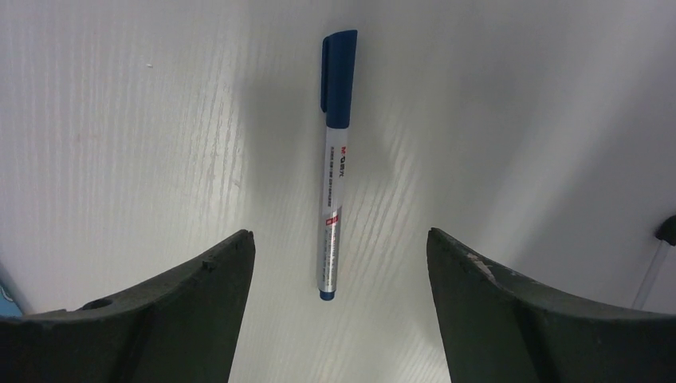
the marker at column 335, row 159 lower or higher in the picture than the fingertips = higher
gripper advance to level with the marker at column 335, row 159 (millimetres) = 36
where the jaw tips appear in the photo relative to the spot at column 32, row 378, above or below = above
